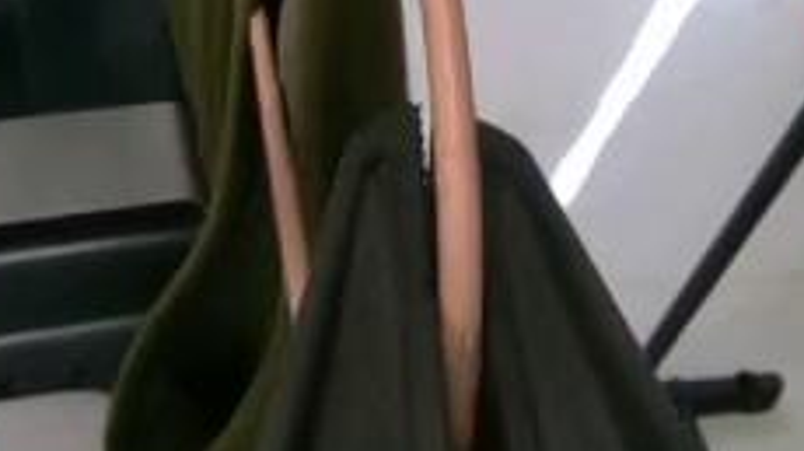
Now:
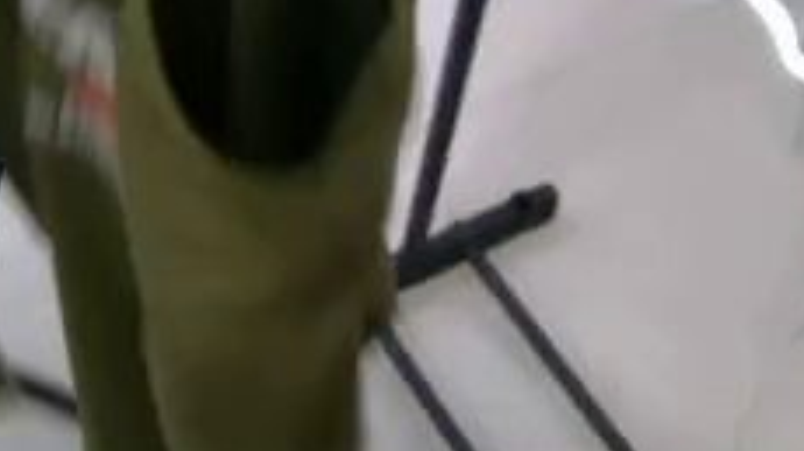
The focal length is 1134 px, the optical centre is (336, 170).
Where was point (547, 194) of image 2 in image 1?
[772, 383]
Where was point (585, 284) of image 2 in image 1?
out of view
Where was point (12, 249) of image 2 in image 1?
hidden
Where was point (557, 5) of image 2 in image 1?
out of view
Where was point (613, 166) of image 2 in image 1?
out of view
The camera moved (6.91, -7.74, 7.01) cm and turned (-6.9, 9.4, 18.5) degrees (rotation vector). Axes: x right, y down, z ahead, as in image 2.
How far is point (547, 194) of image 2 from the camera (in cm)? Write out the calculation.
Same point in image 1: (772, 383)
Lens distortion: small
Corrected for the turn = (772, 383) rotated by (6.9, -9.4, -18.5) degrees = (590, 128)
Disparity in y = 128 - 194 = -66 px
Pixels from centre = 128 - 170 = -42 px
Depth = (focal length * move down - pixels from centre * move ahead) / disparity = (1134 * (-7.74) - (-42) * 7.01) / (-66) = (-8777.16 - (-294.42)) / (-66) = -8482.74 / (-66) = 128.5 cm
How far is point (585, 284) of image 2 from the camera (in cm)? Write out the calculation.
Same point in image 1: out of view, so can't triangulate
Depth by eye: about 126.8 cm
